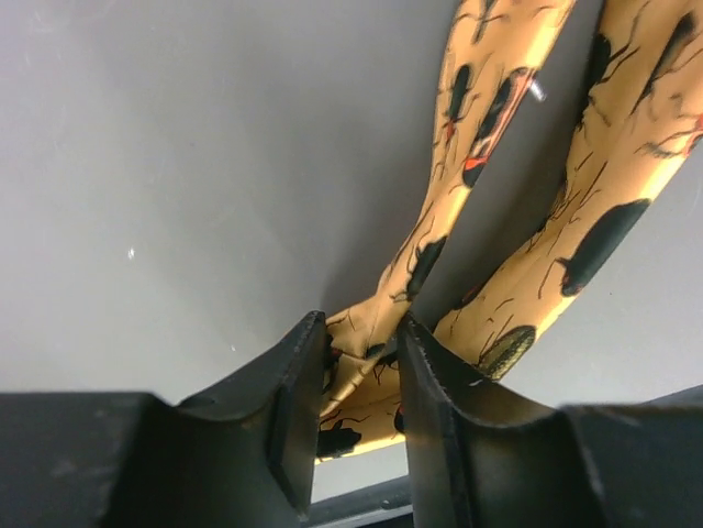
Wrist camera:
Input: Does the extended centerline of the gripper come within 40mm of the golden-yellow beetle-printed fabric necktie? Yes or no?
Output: no
